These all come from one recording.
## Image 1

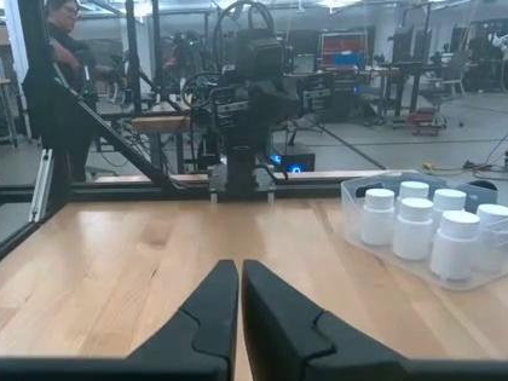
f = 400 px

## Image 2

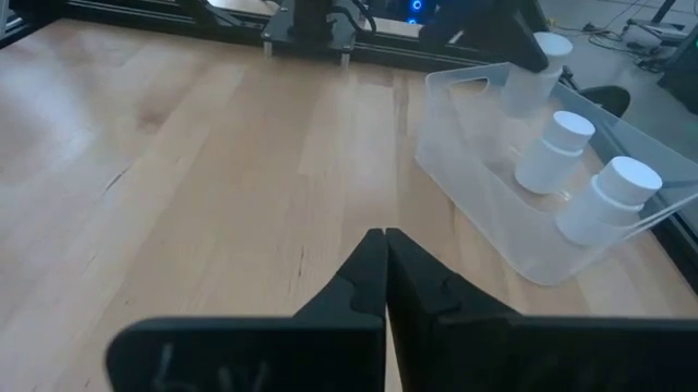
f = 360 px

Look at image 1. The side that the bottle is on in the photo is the right.
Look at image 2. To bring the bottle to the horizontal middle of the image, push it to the left.
